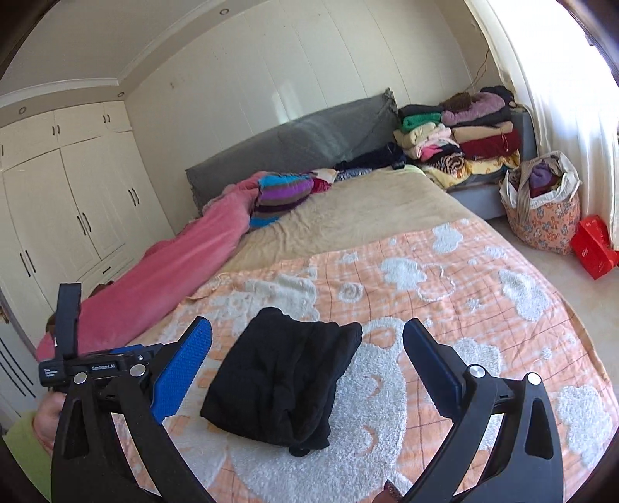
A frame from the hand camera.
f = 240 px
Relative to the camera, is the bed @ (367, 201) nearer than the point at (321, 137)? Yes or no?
Yes
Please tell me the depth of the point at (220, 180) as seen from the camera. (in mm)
I'd say 2149 millimeters.
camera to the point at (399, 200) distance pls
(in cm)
Its depth is about 93.8 centimeters.
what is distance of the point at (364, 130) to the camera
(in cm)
Roughly 175.3 centimeters from the viewpoint.
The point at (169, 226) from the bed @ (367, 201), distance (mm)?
The distance is about 2750 millimeters.
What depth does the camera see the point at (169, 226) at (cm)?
About 279.2 centimeters.
